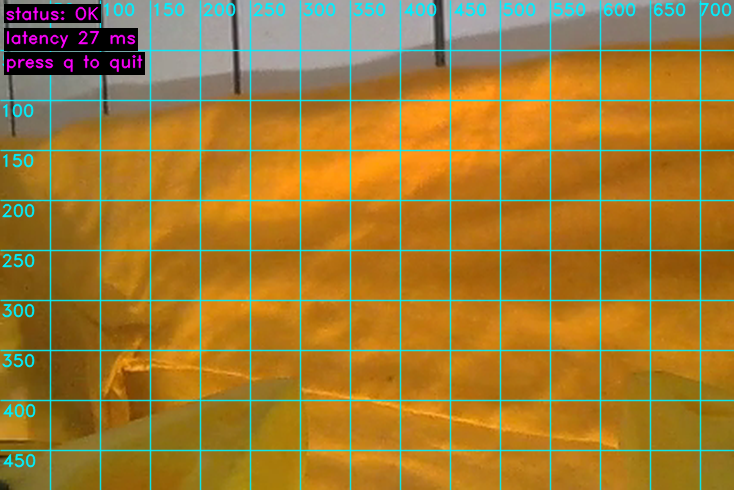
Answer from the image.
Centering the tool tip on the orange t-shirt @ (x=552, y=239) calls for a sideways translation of 0.03 metres to the right.
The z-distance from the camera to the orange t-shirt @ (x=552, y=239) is 0.19 metres.
